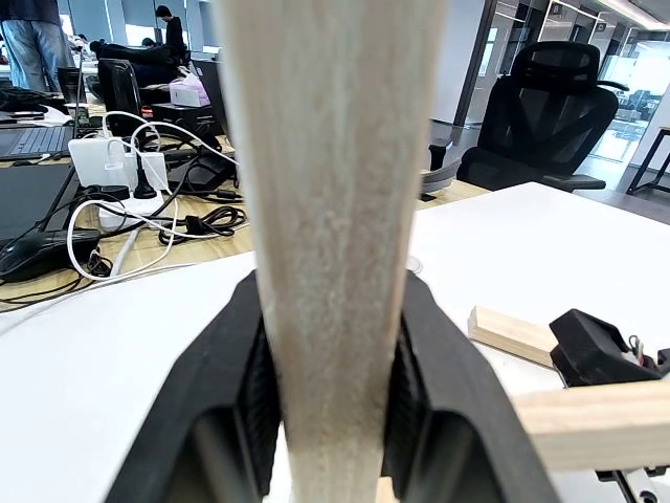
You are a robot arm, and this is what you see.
Prompt: Estimate how far from the lens the spot at pixel (286,223) is.
A: 2.0 inches
B: 1.2 inches
C: 0.8 inches
D: 0.5 inches
Response: A

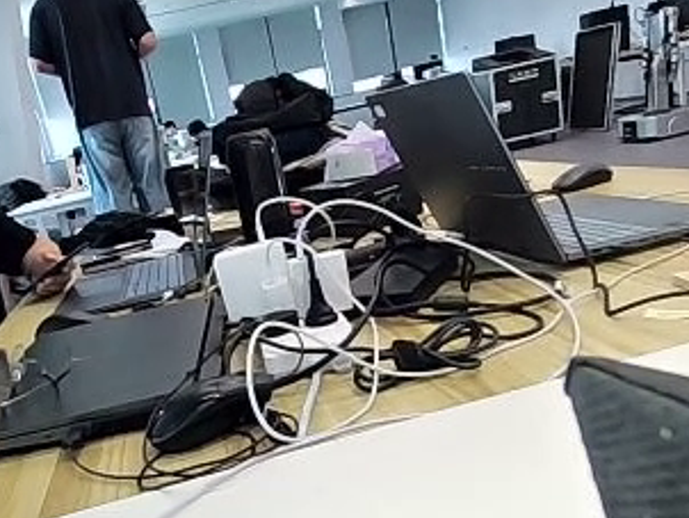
Prompt: Estimate how far from the lens the spot at pixel (359,402) is.
A: 23.0 inches
B: 38.4 inches
C: 64.3 inches
Response: A

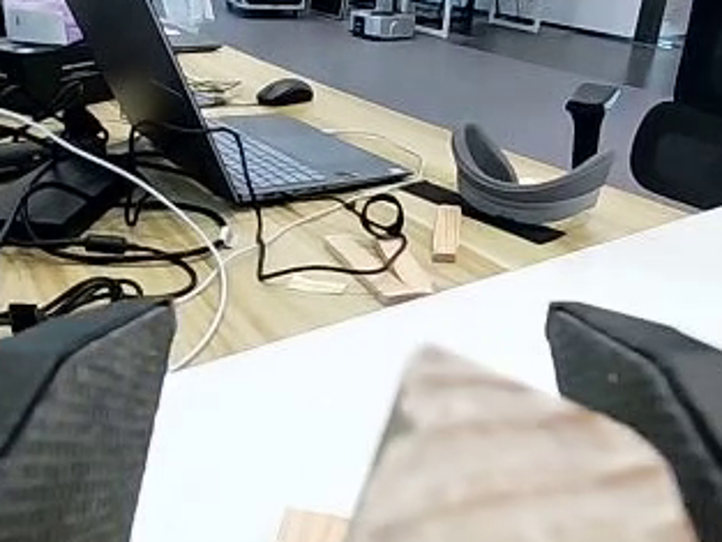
Prompt: Estimate how far from the lens the spot at pixel (427,211) is.
A: 13.2 inches
B: 30.7 inches
C: 46.7 inches
D: 20.1 inches
Response: B

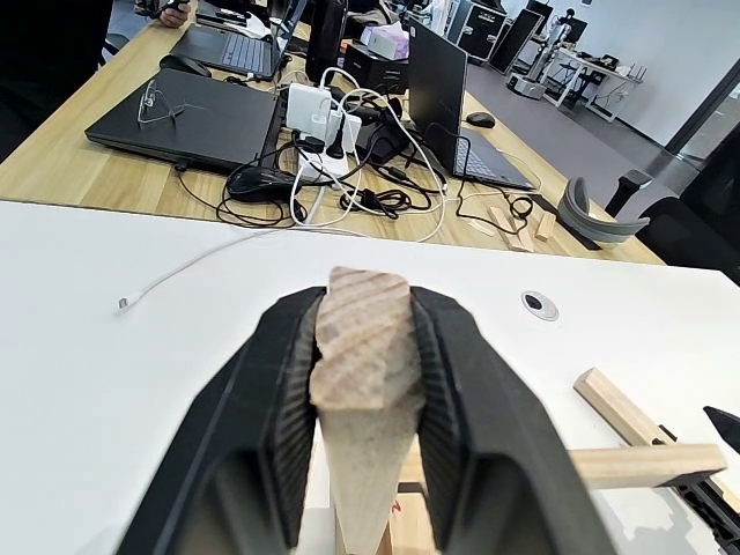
Prompt: Estimate how far from the lens the spot at pixel (252,207) is.
A: 10.0 inches
B: 20.8 inches
Response: B

